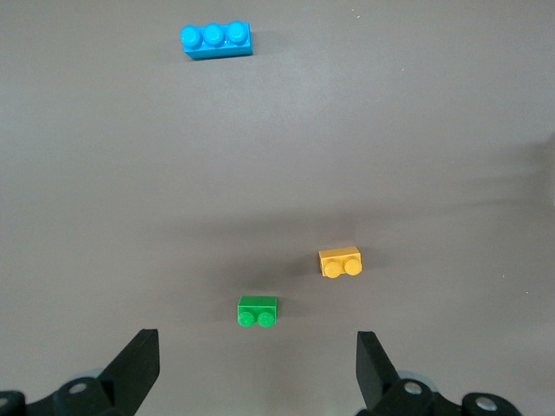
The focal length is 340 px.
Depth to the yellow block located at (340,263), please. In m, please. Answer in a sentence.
The yellow block located at (340,263) appears at a camera distance of 0.524m.
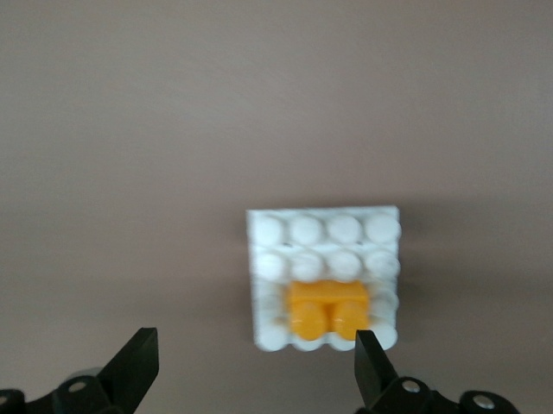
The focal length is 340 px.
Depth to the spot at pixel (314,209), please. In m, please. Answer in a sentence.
The spot at pixel (314,209) appears at a camera distance of 0.292m.
